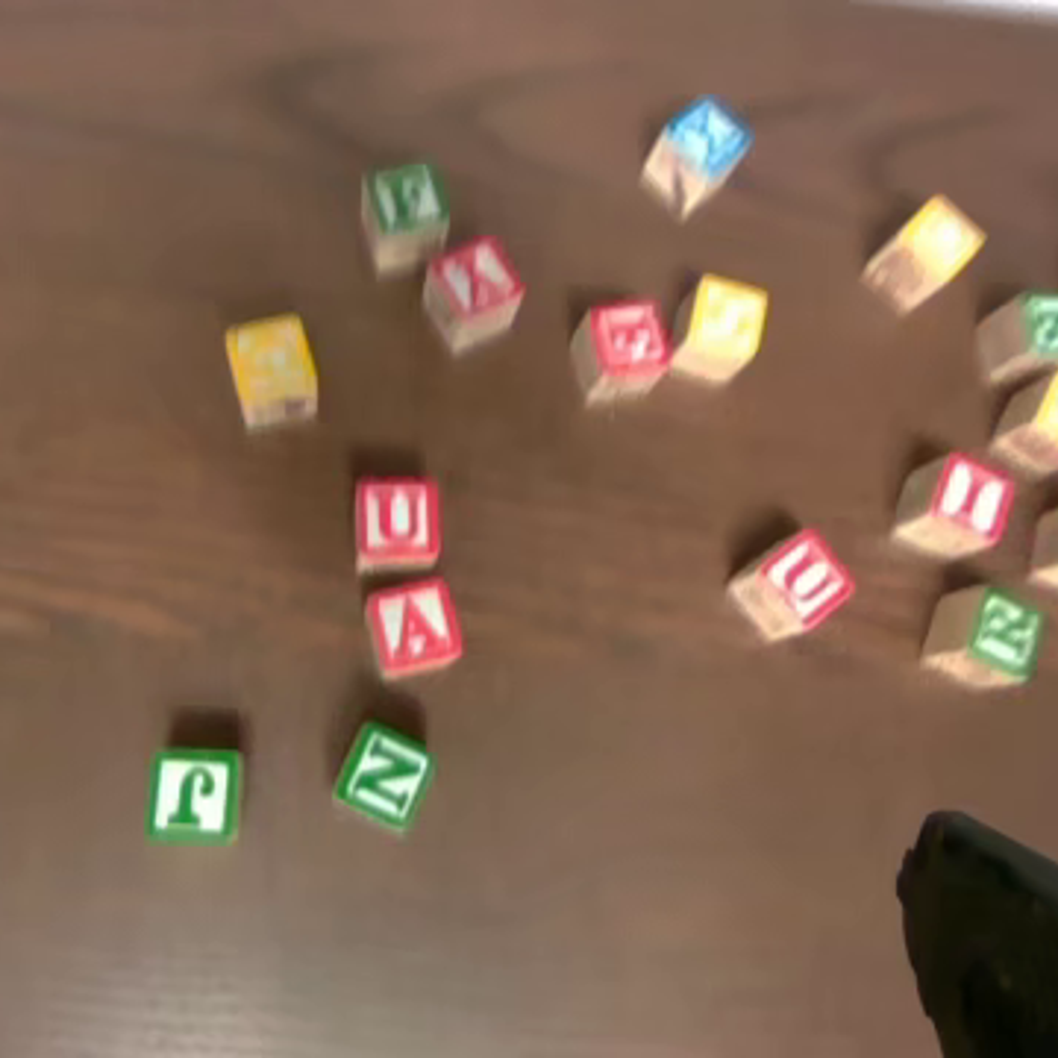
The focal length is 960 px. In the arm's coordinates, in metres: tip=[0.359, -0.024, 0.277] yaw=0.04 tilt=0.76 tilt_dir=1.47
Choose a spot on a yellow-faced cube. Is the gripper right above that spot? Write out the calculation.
Yellow-faced cube: at (724, 310)
Going straight down, the gripper lands at: (329, 831)
Error right in the image: about 0.154 m
Error up in the image: about 0.208 m
Image right, in the arm's axes = (cos(yaw), sin(yaw)) = (cos(0.04), sin(0.04)) = (0.999, 0.040)
Image up, in the arm's axes = (-sin(yaw), cos(yaw)) = (-0.040, 0.999)
Move = error right * image right + error up * image up = 0.154 * (0.999, 0.040) + 0.208 * (-0.040, 0.999) = (0.146, 0.214) m
Goal = tip + move = (0.359, -0.024) + (0.146, 0.214) = (0.505, 0.190) m
Length of the move = sqrt(0.146^2 + 0.214^2) = 0.259 m
Lined up (within 0.02 m)? 0.259 >= 0.02, so no
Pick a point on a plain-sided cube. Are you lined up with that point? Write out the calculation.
Plain-sided cube: at (703, 145)
Going straight down, the gripper lands at: (329, 831)
Error right in the image: about 0.151 m
Error up in the image: about 0.287 m
Image right, in the arm's axes = (cos(yaw), sin(yaw)) = (cos(0.04), sin(0.04)) = (0.999, 0.040)
Image up, in the arm's axes = (-sin(yaw), cos(yaw)) = (-0.040, 0.999)
Move = error right * image right + error up * image up = 0.151 * (0.999, 0.040) + 0.287 * (-0.040, 0.999) = (0.139, 0.293) m
Goal = tip + move = (0.359, -0.024) + (0.139, 0.293) = (0.498, 0.269) m
Length of the move = sqrt(0.139^2 + 0.293^2) = 0.324 m
Lined up (within 0.02 m)? 0.324 >= 0.02, so no
